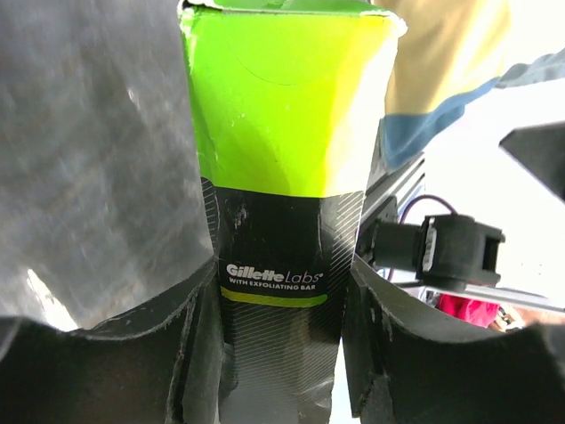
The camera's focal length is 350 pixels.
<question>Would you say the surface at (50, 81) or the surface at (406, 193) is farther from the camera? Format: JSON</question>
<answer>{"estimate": "surface at (406, 193)"}</answer>
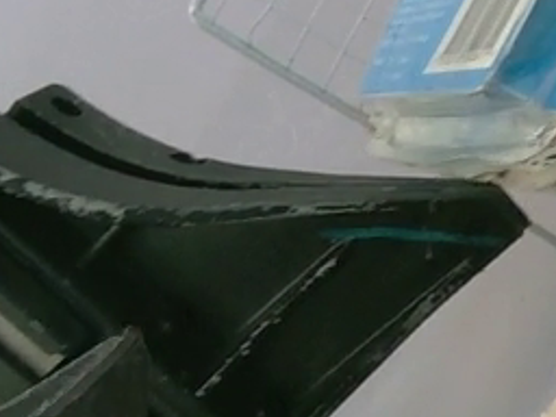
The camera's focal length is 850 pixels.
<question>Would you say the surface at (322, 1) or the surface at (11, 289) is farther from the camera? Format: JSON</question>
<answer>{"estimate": "surface at (322, 1)"}</answer>
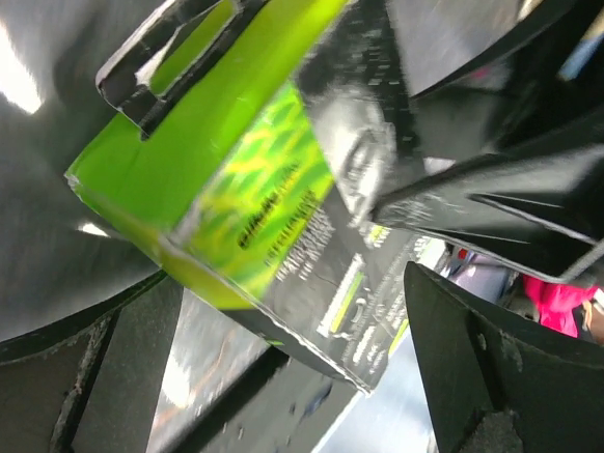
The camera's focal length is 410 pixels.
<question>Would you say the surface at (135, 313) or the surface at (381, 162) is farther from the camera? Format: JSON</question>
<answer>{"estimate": "surface at (381, 162)"}</answer>
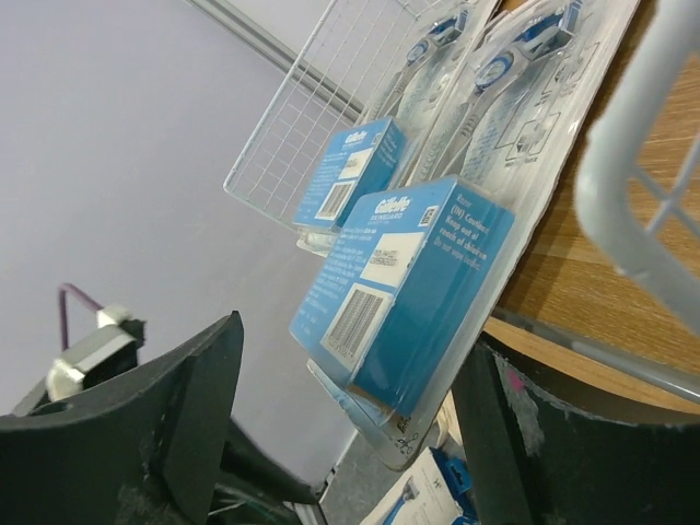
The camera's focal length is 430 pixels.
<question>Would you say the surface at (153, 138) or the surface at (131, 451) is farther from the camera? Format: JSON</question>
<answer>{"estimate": "surface at (153, 138)"}</answer>
